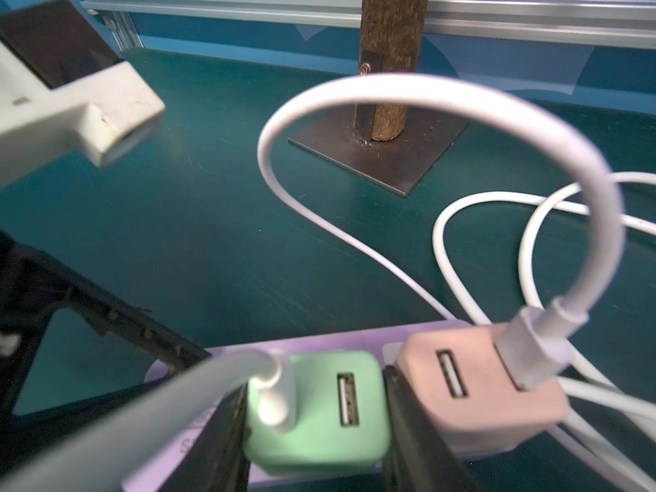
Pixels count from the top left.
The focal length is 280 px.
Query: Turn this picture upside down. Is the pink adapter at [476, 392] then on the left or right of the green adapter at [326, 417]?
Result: left
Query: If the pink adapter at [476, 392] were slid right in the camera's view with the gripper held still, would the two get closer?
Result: no
